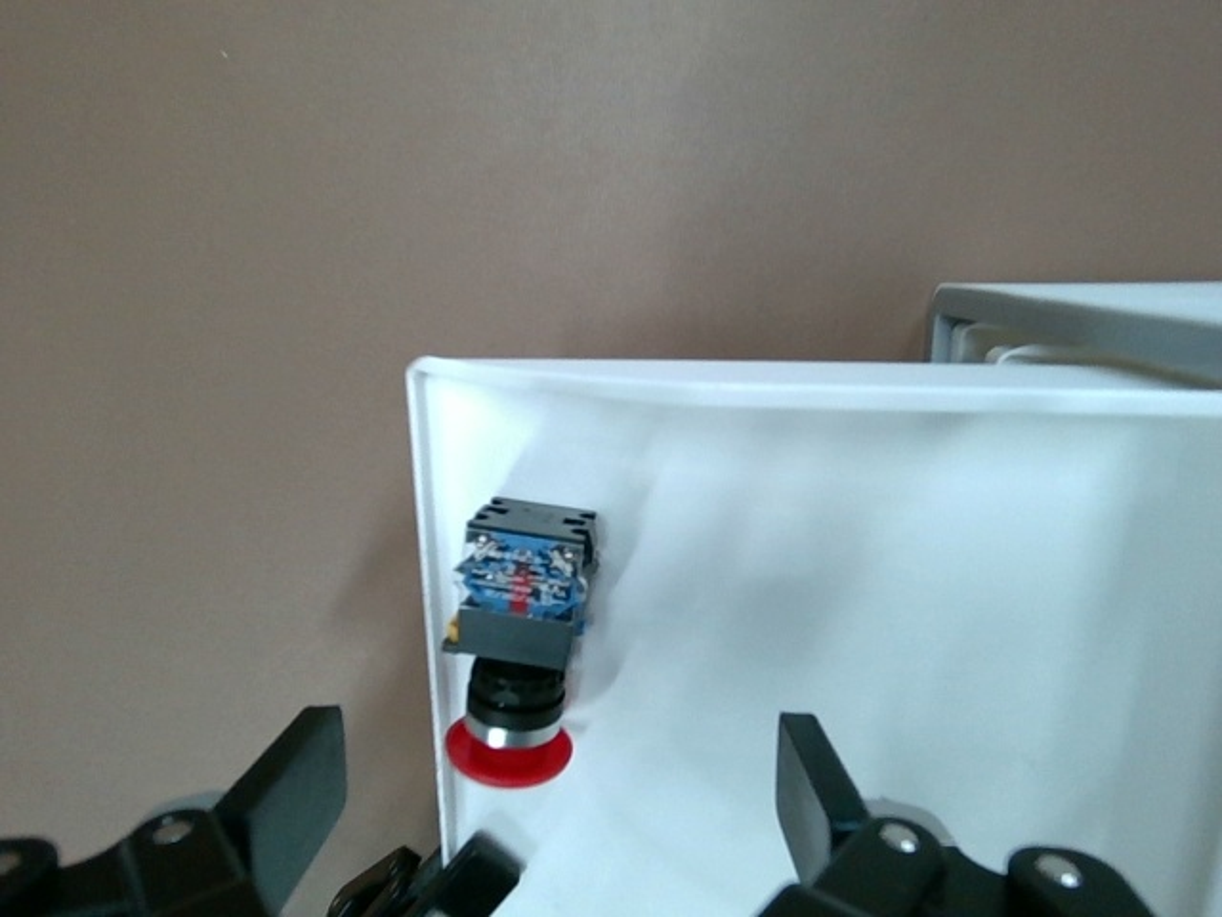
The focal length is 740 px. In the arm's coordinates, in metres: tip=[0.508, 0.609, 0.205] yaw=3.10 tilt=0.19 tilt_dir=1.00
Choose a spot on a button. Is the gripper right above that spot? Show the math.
Button: at (520, 612)
Going straight down, the gripper lands at: (593, 621)
Error right in the image ~ -0.018 m
Error up in the image ~ 0.008 m
Image right, in the arm's axes = (cos(yaw), sin(yaw)) = (cos(3.10), sin(3.10)) = (-0.999, 0.042)
Image up, in the arm's axes = (-sin(yaw), cos(yaw)) = (-0.042, -0.999)
Move = error right * image right + error up * image up = -0.018 * (-0.999, 0.042) + 0.008 * (-0.042, -0.999) = (0.018, -0.009) m
Goal = tip + move = (0.508, 0.609) + (0.018, -0.009) = (0.526, 0.600) m
Length of the move = sqrt(0.018**2 + (-0.009)**2) = 0.02012 m
Lined up (within 0.02 m)? 0.02012 >= 0.02, so no
